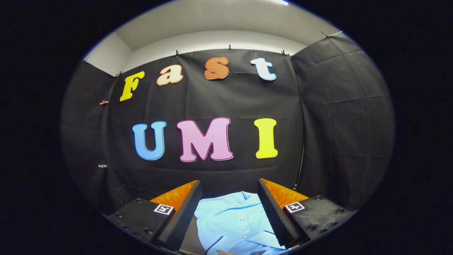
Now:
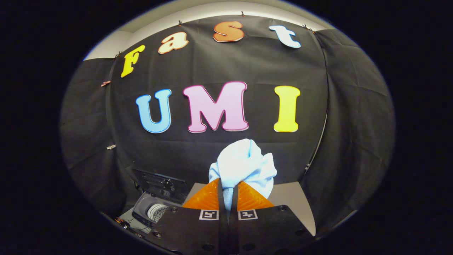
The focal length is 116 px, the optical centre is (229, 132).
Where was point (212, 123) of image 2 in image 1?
[202, 154]
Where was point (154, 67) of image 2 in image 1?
[151, 97]
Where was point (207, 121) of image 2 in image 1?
[197, 152]
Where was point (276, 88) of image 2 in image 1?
[255, 121]
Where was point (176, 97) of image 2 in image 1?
[170, 129]
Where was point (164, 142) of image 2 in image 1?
[157, 169]
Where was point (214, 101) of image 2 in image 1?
[203, 134]
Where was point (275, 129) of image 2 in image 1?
[257, 157]
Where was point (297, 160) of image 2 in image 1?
[283, 182]
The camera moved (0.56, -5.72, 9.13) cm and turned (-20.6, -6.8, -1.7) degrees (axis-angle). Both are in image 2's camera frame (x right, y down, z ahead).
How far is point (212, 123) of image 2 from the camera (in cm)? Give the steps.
Match in image 1: (202, 154)
Lens distortion: too large to triangulate
Depth by eye: about 66.6 cm
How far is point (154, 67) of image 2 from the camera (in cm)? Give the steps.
Match in image 1: (151, 97)
Lens distortion: too large to triangulate
Depth by eye: about 55.2 cm
